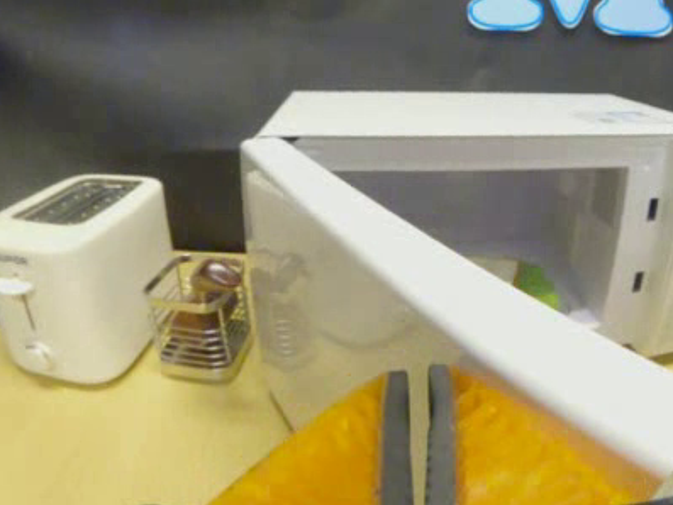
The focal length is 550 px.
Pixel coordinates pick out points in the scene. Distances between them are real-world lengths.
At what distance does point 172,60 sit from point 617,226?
24.84 inches

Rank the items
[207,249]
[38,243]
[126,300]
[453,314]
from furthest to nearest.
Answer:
[207,249] > [126,300] > [38,243] > [453,314]

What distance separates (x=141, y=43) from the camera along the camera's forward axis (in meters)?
0.694

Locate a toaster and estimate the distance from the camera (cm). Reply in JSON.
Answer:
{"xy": [72, 270], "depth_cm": 45.2}

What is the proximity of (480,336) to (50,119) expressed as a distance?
79.6cm

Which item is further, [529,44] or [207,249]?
[207,249]

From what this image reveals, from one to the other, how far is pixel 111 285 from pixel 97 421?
0.154 m

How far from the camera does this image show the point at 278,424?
472 millimetres

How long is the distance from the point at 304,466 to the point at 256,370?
458 millimetres

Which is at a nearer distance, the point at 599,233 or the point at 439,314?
the point at 439,314

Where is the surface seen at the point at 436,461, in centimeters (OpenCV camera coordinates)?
(1.9, 5.1, 10.5)

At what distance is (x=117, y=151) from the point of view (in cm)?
76.9

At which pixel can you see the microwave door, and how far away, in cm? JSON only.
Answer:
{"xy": [489, 331], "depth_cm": 14.7}

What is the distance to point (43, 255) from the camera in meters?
0.433

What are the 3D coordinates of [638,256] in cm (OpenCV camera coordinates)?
(27.5, 1.7, 45.0)

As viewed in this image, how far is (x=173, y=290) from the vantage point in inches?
20.65

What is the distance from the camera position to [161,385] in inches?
20.40

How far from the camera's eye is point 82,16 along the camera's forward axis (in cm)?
66.5

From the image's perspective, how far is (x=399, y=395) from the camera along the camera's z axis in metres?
0.140
